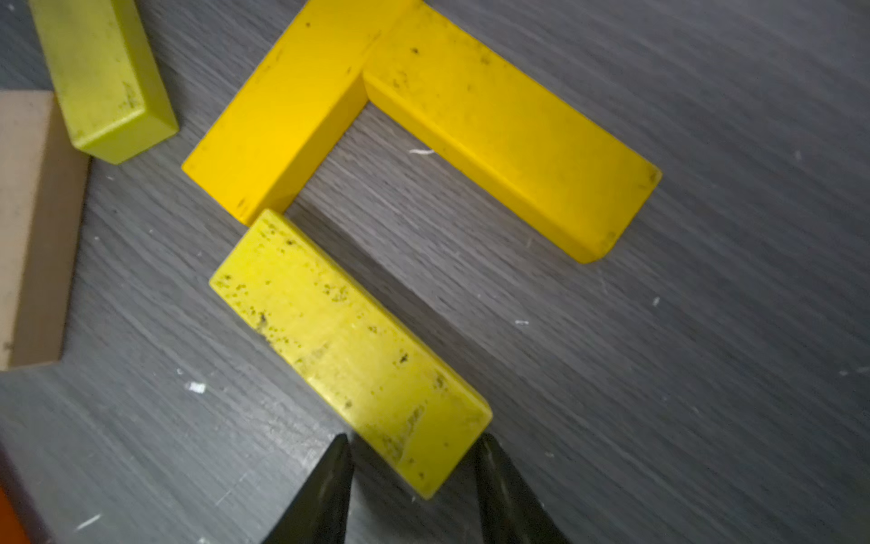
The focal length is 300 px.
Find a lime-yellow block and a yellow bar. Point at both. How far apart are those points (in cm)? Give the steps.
Lime-yellow block: at (403, 399), depth ≈ 8.5 cm
Yellow bar: at (300, 100), depth ≈ 9.7 cm
Offset across the image ≈ 9.1 cm
Depth offset = 9.7 - 8.5 = 1.2 cm
Total distance = sqrt(offset across the image^2 + depth offset^2) = sqrt(9.1^2 + 1.2^2) = 9.2 cm
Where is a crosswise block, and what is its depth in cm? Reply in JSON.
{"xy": [382, 51], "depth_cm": 9.6}
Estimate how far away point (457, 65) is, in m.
0.094
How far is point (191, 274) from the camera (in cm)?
11.0
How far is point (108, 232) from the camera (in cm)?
11.5
